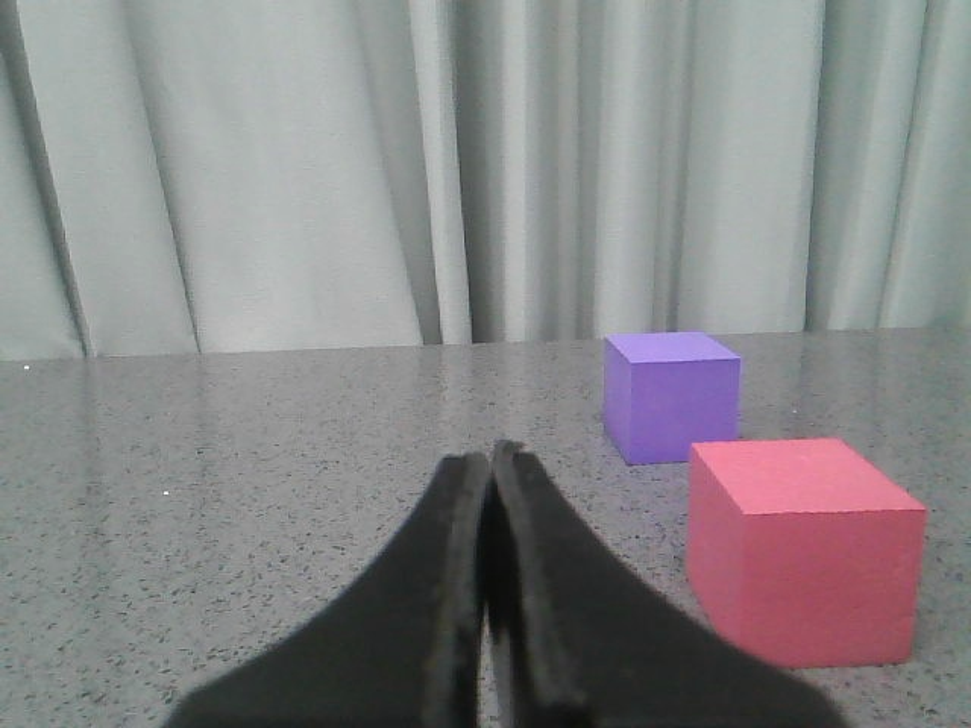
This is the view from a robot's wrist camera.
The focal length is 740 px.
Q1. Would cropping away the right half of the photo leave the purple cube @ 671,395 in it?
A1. no

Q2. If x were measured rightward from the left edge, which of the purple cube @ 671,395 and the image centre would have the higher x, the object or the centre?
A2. the object

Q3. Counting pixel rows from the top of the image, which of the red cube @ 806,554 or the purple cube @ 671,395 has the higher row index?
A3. the red cube

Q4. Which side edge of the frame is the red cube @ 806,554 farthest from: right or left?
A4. left

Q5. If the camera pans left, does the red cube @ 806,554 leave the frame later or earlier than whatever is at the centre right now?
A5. earlier

